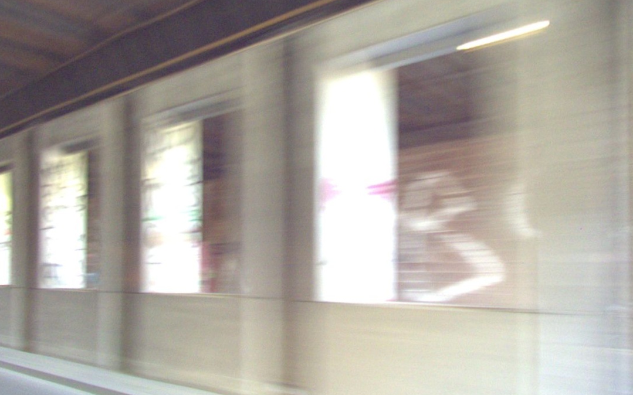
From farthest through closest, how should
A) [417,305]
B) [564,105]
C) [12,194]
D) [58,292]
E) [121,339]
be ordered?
1. [12,194]
2. [58,292]
3. [121,339]
4. [417,305]
5. [564,105]

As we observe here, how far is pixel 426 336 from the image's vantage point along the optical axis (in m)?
4.79

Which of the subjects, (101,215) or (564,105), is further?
(101,215)

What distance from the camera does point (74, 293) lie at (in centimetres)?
879

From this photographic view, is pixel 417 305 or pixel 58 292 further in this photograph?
pixel 58 292

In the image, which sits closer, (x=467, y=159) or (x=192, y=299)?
(x=192, y=299)

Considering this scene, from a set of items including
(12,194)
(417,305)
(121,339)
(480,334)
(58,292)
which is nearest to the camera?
(480,334)

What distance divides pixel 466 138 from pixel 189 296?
248 inches

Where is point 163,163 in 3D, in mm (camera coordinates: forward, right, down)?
(7746, -2013, -427)

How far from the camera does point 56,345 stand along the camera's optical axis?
9.06 metres

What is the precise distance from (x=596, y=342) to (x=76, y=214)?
8567 mm

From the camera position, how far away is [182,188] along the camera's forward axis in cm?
798

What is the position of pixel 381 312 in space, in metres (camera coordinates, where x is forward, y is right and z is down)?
(5.10, 0.58, 0.99)

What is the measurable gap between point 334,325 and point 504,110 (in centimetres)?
238

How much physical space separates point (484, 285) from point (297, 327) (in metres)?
6.33

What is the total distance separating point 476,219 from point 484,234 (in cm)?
32

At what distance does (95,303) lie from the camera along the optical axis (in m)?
8.29

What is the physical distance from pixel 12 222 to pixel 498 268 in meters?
8.99

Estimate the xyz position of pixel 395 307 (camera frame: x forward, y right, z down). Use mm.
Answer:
(5055, 689, 941)

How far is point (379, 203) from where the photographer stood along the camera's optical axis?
6.06 metres

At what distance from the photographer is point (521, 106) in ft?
14.7

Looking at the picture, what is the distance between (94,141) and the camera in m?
9.14

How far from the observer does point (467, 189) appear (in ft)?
37.3
